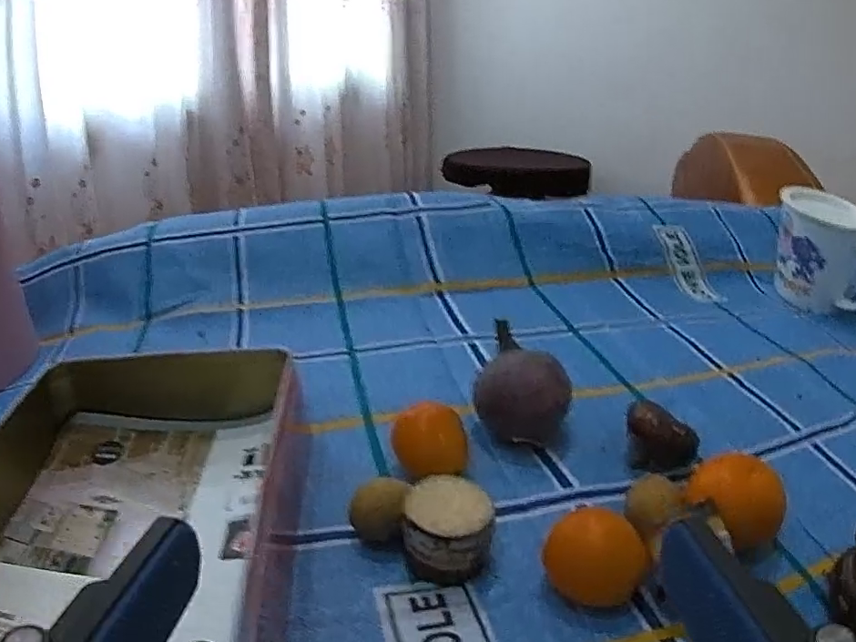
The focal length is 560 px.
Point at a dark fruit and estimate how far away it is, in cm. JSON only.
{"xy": [522, 392], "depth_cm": 25.7}
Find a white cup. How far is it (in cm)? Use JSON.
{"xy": [825, 256], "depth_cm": 39.3}
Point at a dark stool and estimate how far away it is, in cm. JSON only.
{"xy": [532, 174], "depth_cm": 201.4}
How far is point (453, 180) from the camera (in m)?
2.10
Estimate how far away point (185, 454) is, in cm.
26.6
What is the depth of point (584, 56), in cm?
219.1
